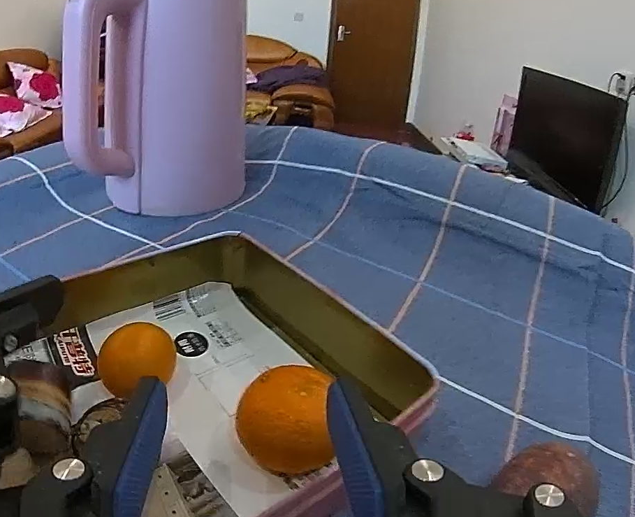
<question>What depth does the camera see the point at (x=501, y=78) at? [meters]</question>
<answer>2.325 m</answer>
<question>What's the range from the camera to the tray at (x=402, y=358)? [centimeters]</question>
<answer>17.3 cm</answer>
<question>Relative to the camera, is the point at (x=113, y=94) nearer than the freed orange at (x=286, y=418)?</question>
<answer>no</answer>
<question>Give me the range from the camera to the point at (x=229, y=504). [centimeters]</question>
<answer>14.4 cm</answer>
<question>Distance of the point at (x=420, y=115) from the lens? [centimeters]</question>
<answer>392.7 cm</answer>
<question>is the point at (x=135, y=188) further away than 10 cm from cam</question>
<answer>yes</answer>
